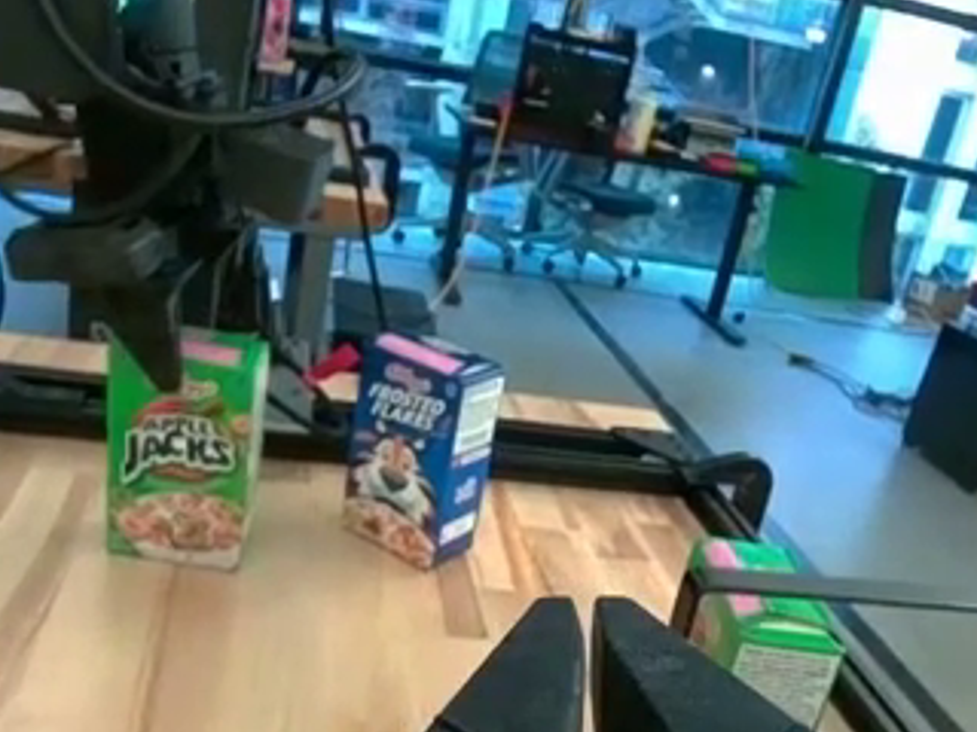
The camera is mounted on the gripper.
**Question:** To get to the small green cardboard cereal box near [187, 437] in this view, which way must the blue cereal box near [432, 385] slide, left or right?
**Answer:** Left

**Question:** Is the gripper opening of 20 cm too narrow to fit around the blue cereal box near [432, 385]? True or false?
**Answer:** False

